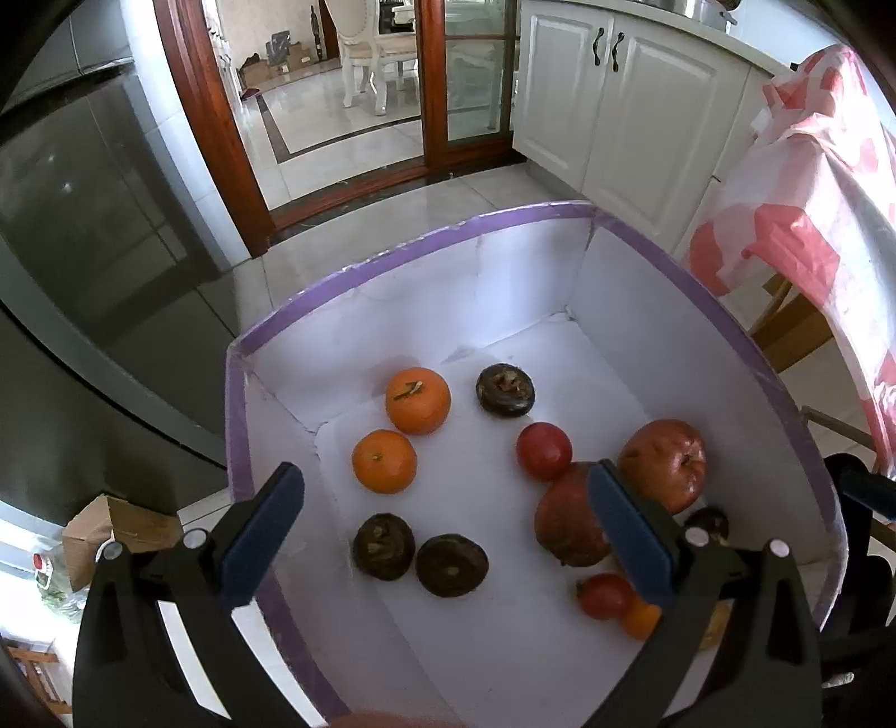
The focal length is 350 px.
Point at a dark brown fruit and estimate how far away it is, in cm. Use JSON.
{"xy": [505, 390], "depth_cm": 23.1}
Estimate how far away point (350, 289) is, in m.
0.17
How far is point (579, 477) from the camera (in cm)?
18.1
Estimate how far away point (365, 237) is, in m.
1.04
